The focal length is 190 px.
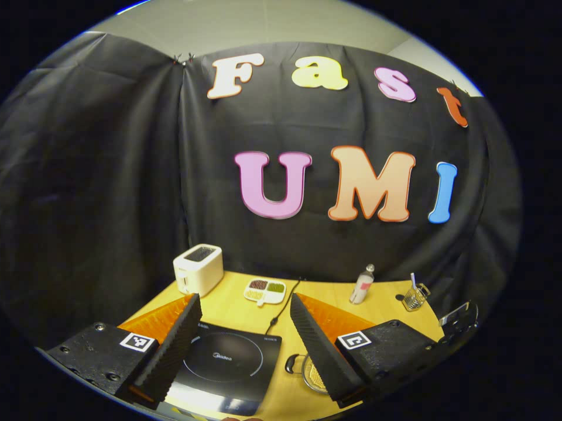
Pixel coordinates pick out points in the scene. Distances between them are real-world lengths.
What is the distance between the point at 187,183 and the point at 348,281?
91.3cm

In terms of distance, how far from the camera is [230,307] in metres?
0.586

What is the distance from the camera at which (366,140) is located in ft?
2.097

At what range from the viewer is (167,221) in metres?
0.734

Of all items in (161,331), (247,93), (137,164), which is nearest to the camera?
(161,331)

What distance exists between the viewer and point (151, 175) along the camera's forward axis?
630 mm

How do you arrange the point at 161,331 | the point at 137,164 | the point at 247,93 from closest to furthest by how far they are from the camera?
the point at 161,331 → the point at 137,164 → the point at 247,93

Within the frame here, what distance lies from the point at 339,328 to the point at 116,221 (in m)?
0.710

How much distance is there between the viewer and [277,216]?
0.765 metres

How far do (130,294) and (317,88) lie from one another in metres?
1.221

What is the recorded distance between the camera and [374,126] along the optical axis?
61.7 cm

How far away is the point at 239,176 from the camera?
75.3 cm

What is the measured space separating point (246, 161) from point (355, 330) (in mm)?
741

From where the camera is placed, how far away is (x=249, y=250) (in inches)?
32.13

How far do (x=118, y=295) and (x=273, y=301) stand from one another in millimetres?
596

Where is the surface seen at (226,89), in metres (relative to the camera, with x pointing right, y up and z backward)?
(-0.219, 0.649, -0.676)

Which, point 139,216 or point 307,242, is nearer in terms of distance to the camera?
point 139,216

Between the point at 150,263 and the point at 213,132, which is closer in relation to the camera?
the point at 150,263

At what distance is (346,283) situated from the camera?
0.776m

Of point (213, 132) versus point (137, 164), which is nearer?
point (137, 164)

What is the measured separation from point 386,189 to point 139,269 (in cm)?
104.5

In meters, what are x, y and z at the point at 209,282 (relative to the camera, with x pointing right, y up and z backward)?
(-0.276, -0.330, -0.659)

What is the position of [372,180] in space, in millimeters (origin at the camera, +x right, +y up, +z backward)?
(357, 127, -659)
